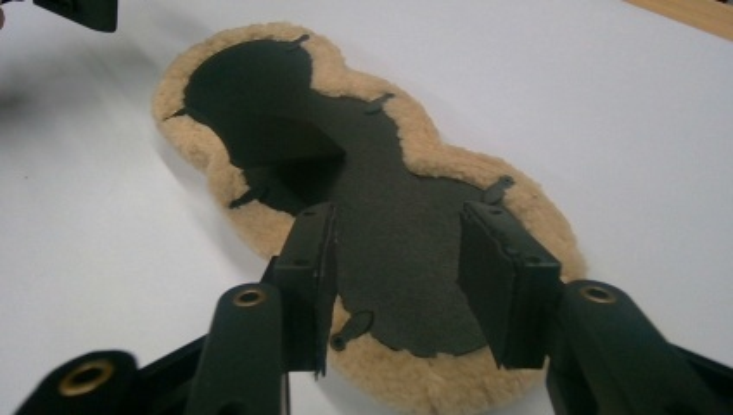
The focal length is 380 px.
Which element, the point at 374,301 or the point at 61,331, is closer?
the point at 374,301

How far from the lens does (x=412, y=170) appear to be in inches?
7.69

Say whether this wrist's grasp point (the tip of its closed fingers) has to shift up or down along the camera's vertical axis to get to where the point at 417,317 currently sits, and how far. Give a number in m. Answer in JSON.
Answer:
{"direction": "down", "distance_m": 0.039}

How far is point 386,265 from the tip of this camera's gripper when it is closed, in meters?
0.061

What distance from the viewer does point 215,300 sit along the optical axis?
0.197 m

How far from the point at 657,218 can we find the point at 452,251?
0.125 meters

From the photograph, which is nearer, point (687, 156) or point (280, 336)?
point (280, 336)

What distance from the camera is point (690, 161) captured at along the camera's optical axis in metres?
0.222

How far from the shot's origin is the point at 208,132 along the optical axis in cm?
21.9

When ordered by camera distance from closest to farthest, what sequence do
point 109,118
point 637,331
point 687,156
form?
point 637,331 < point 687,156 < point 109,118

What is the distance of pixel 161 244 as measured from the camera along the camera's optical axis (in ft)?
0.712

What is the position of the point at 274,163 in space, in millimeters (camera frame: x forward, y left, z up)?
(198, 48, 23)

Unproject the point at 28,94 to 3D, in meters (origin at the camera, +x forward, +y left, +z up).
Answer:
(0.300, 0.271, 0.091)

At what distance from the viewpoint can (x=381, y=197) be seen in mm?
190

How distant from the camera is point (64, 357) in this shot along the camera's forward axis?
7.36 inches

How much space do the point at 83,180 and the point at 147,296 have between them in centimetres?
10.7

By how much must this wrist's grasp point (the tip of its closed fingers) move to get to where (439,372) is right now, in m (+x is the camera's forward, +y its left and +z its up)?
(0.029, -0.019, -0.056)

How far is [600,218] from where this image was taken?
0.676 ft

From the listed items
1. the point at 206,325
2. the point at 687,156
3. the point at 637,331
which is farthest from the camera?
the point at 687,156

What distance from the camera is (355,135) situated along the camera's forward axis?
0.214m

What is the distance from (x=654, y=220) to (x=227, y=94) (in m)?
0.262

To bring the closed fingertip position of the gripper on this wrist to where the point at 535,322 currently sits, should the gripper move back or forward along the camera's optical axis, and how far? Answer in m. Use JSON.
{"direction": "back", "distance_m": 0.038}

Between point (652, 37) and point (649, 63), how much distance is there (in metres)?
0.033

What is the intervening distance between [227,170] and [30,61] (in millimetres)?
269

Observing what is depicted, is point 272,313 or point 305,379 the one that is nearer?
point 272,313

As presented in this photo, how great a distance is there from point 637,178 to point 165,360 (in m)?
0.251

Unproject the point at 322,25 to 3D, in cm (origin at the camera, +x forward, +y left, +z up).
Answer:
(32.0, 3.7, 15.6)
